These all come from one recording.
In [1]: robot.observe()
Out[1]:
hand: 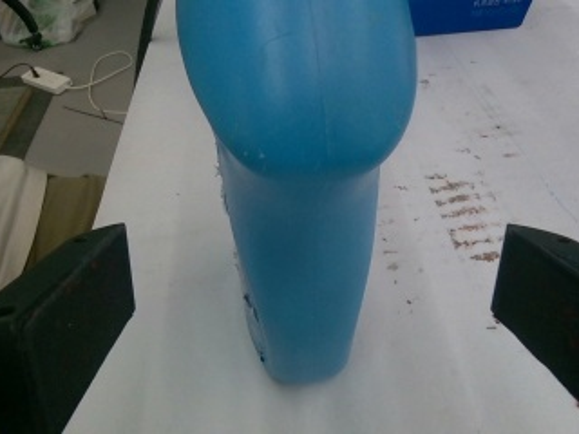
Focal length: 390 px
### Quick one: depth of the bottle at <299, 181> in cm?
I'd estimate 7.7 centimeters.

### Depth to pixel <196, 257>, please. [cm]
Maybe 23.5 centimeters.

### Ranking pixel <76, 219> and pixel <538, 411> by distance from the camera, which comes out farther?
The farther one is pixel <76, 219>.

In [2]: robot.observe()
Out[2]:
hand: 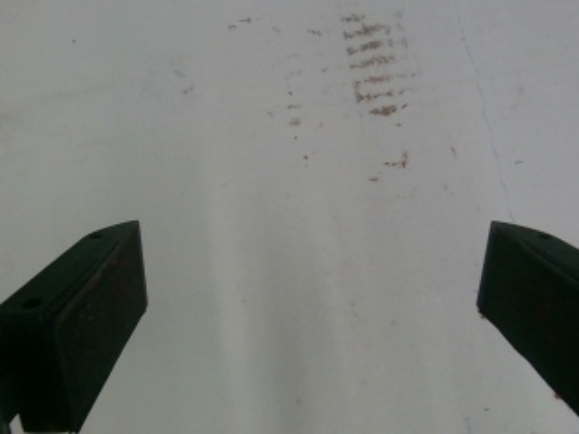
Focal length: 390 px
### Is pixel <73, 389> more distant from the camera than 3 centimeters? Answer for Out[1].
Yes

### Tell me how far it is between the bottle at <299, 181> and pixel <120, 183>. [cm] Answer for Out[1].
Around 23.6 centimeters, point to point.

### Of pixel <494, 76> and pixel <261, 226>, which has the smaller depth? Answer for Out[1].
Pixel <261, 226> is the nearer one.

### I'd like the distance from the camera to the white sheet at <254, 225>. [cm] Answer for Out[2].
About 22.1 centimeters from the camera.

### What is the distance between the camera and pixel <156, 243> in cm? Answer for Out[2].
It's roughly 21.6 centimeters from the lens.

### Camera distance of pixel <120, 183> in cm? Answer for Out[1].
I'd say 27.8 centimeters.

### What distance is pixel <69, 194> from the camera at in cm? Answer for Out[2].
The camera is 21.9 centimeters from pixel <69, 194>.

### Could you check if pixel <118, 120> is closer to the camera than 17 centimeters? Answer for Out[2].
No

